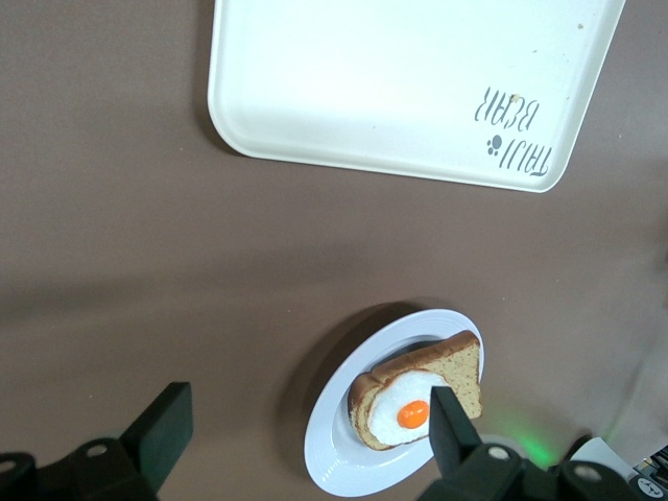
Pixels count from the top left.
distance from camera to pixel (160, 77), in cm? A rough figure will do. 23 cm
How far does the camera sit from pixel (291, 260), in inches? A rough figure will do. 12 in
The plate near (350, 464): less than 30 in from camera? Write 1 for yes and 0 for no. 1
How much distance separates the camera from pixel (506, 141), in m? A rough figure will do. 0.39 m
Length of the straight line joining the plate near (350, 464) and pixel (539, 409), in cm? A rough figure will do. 39 cm
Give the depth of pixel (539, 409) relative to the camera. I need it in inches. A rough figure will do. 25 in
